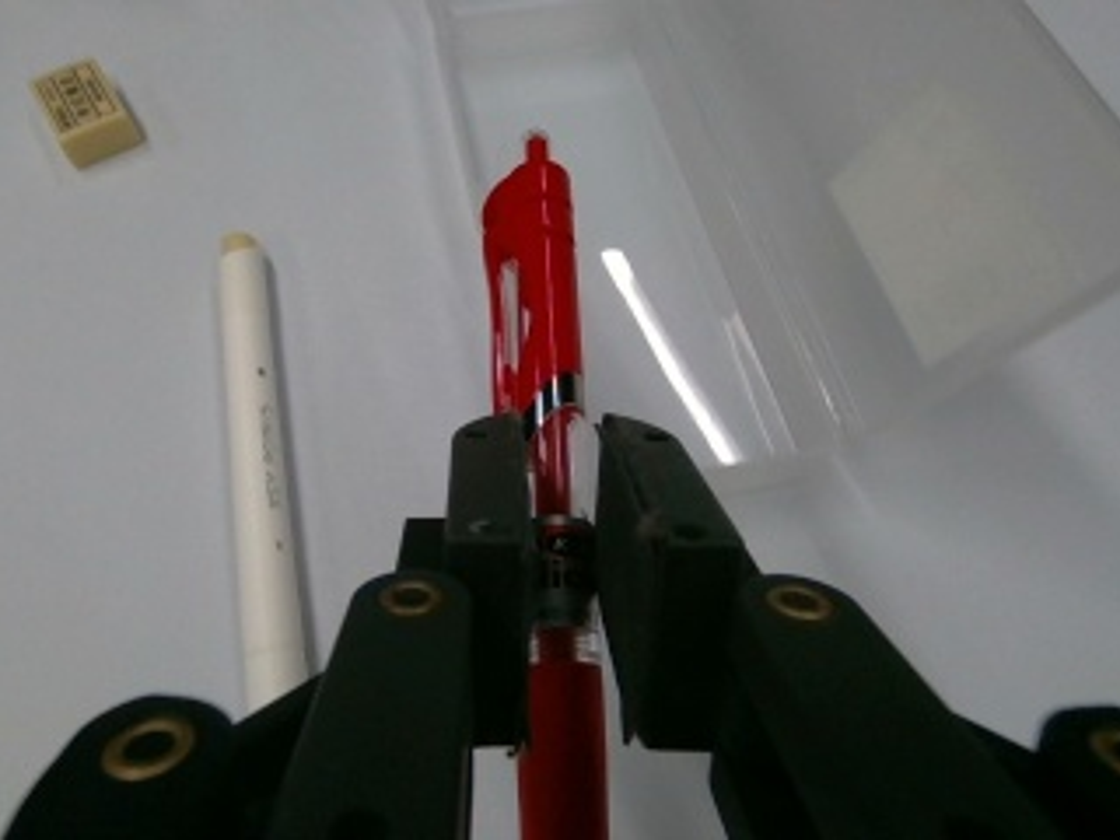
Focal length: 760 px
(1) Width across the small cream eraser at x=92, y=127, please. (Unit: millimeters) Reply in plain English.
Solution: About 23 mm across.
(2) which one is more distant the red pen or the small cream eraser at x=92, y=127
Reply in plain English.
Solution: The small cream eraser, I'd say.
